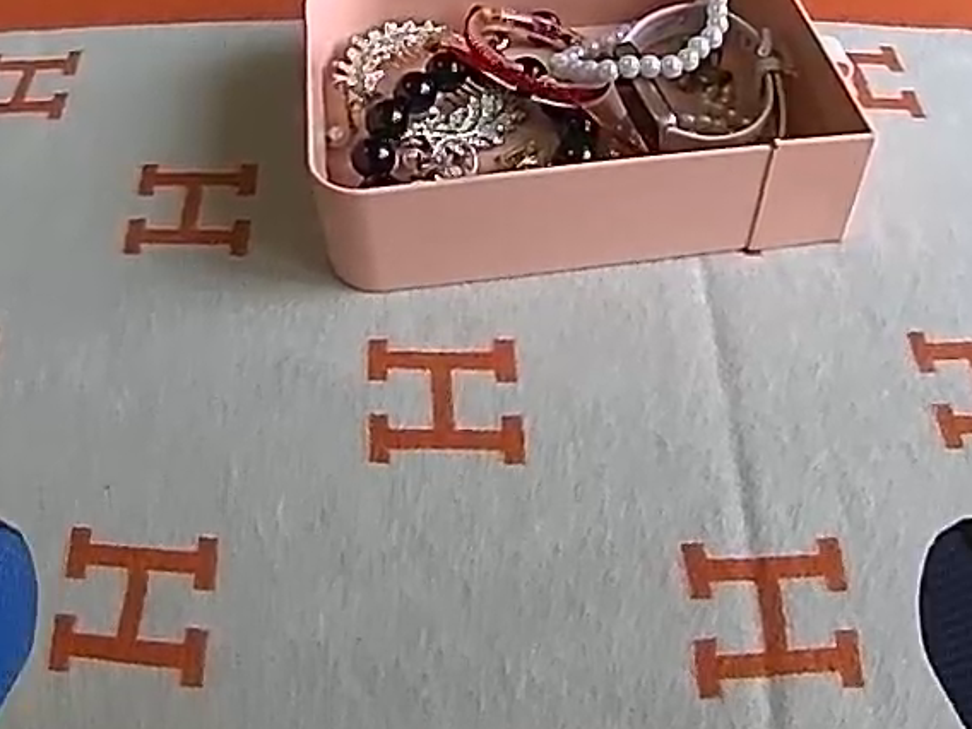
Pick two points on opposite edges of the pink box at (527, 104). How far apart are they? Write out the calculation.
Real size ≈ 18.6 cm
Edges: (307, 128), (836, 72)
Size in the image = √((836 − 307)² + (128 − 72)²) = 532 px
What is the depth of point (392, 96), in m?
0.375
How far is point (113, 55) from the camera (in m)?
0.424
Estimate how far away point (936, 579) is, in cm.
10.2
